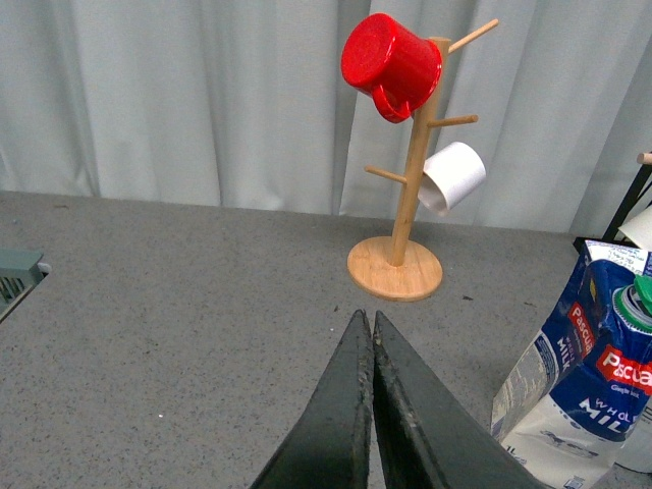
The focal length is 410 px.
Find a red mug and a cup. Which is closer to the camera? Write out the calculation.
Red mug: pixel (392, 65), depth ≈ 35.2 cm
Cup: pixel (453, 172), depth ≈ 47.4 cm
Comparison: 35.2 < 47.4
Closer: red mug
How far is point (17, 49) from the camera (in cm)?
55.3
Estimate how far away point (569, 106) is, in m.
0.563
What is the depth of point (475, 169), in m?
0.479
